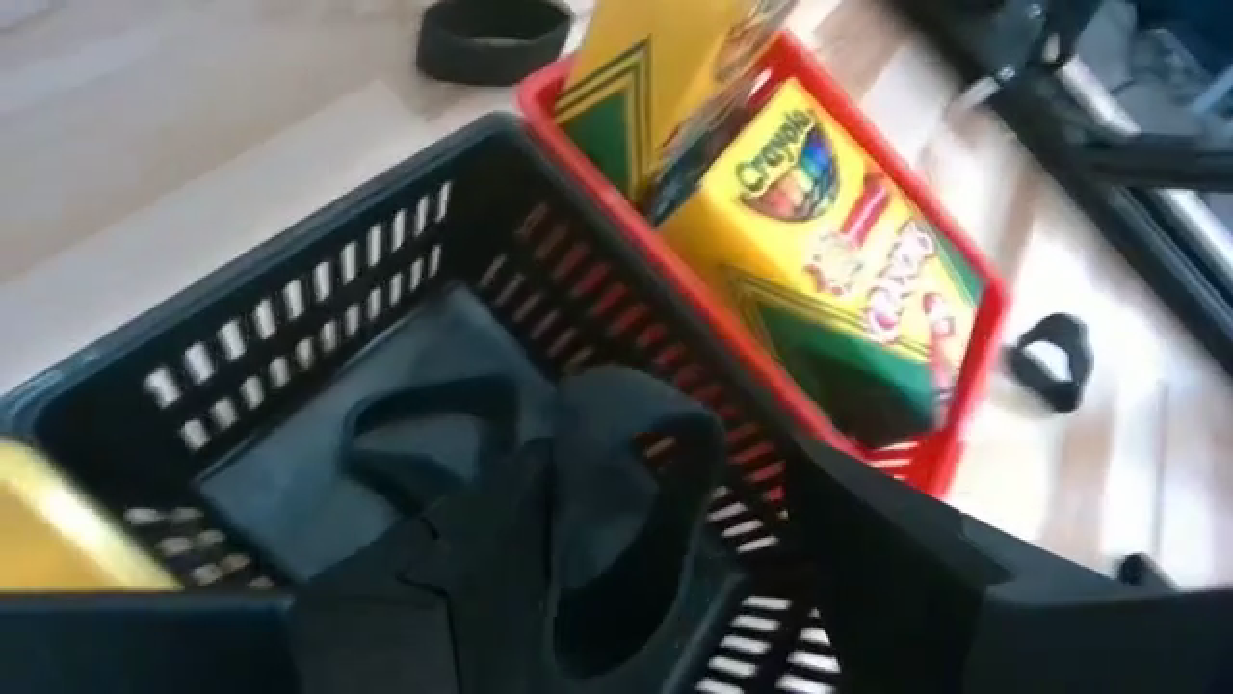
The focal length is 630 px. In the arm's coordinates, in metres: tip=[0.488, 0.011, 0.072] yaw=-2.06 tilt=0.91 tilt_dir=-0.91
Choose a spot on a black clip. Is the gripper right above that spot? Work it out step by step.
Black clip: at (434, 428)
Where the gripper would land: (528, 533)
Offset right in the image ≈ -0.030 m
Offset up in the image ≈ 0.024 m
Image right, in the arm's axes = (cos(yaw), sin(yaw)) = (cos(-2.06), sin(-2.06)) = (-0.470, -0.883)
Image up, in the arm's axes = (-sin(yaw), cos(yaw)) = (0.883, -0.470)
Move = offset right × image right + offset up × image up = -0.030 × (-0.470, -0.883) + 0.024 × (0.883, -0.470) = (0.035, 0.015) m
New position = tip + move = (0.488, 0.011) + (0.035, 0.015) = (0.523, 0.026) m
Length of the move = √(0.035² + 0.015²) = 0.038 m
Lined up (within 0.02 m)? 0.038 ≥ 0.02, so no
